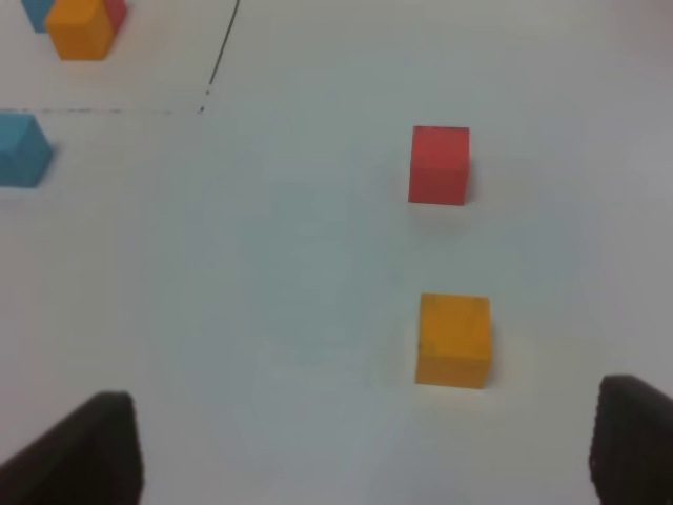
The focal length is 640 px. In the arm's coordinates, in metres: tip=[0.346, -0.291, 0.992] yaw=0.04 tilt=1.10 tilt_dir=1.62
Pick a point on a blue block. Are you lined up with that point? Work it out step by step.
Blue block: at (21, 150)
Where the gripper would land if lowered straight down: below the image
Error right in the image: about -0.226 m
Error up in the image: about 0.311 m
Image right, in the arm's axes = (cos(yaw), sin(yaw)) = (cos(0.04), sin(0.04)) = (0.999, 0.040)
Image up, in the arm's axes = (-sin(yaw), cos(yaw)) = (-0.040, 0.999)
Move = error right * image right + error up * image up = -0.226 * (0.999, 0.040) + 0.311 * (-0.040, 0.999) = (-0.238, 0.302) m
Goal = tip + move = (0.346, -0.291) + (-0.238, 0.302) = (0.108, 0.011) m
Distance to move = sqrt((-0.238)^2 + 0.302^2) = 0.385 m
Lined up (within 0.02 m)? 0.385 >= 0.02, so no
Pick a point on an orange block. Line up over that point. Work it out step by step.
Orange block: at (452, 339)
Where the gripper would land if lowered straight down: below the image
Error right in the image: about 0.066 m
Error up in the image: about 0.137 m
Image right, in the arm's axes = (cos(yaw), sin(yaw)) = (cos(0.04), sin(0.04)) = (0.999, 0.040)
Image up, in the arm's axes = (-sin(yaw), cos(yaw)) = (-0.040, 0.999)
Move = error right * image right + error up * image up = 0.066 * (0.999, 0.040) + 0.137 * (-0.040, 0.999) = (0.060, 0.140) m
Goal = tip + move = (0.346, -0.291) + (0.060, 0.140) = (0.406, -0.151) m
Distance to move = sqrt(0.060^2 + 0.140^2) = 0.152 m
Lined up before the move (within 0.02 m)? 0.152 >= 0.02, so no
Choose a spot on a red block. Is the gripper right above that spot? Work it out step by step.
Red block: at (439, 164)
Where the gripper would land if lowered straight down: below the image
Error right in the image: about 0.073 m
Error up in the image: about 0.273 m
Image right, in the arm's axes = (cos(yaw), sin(yaw)) = (cos(0.04), sin(0.04)) = (0.999, 0.040)
Image up, in the arm's axes = (-sin(yaw), cos(yaw)) = (-0.040, 0.999)
Move = error right * image right + error up * image up = 0.073 * (0.999, 0.040) + 0.273 * (-0.040, 0.999) = (0.062, 0.276) m
Goal = tip + move = (0.346, -0.291) + (0.062, 0.276) = (0.408, -0.015) m
Distance to move = sqrt(0.062^2 + 0.276^2) = 0.283 m
Lined up (within 0.02 m)? 0.283 >= 0.02, so no
